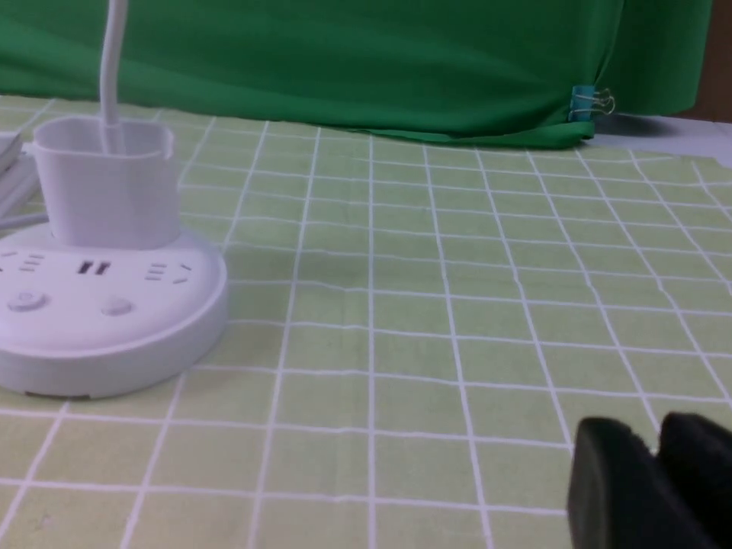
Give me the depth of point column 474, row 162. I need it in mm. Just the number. 618
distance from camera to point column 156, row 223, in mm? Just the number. 386
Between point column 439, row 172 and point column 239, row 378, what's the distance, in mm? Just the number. 305
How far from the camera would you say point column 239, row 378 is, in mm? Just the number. 354
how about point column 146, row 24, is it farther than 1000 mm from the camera nope
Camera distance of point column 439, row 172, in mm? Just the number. 592
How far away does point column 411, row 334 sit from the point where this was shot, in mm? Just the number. 398
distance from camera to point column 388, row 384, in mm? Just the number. 360
